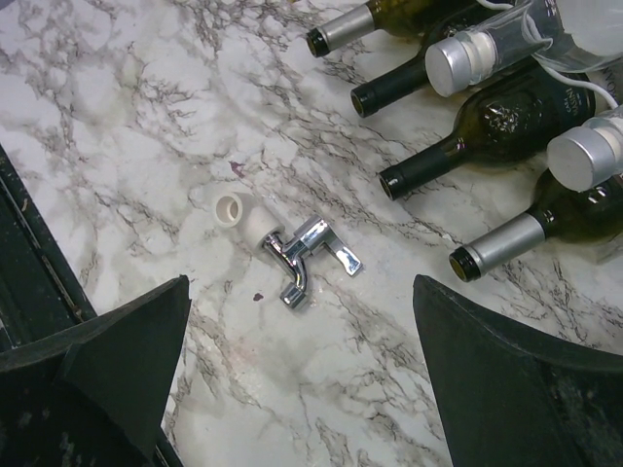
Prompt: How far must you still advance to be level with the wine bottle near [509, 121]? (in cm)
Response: 19 cm forward.

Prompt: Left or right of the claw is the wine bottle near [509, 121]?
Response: Easy: right.

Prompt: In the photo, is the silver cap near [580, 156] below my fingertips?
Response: No.

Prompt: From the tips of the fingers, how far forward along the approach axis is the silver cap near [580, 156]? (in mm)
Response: Close to 75 mm.

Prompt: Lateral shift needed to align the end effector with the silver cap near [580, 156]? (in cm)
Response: Approximately 14 cm right.

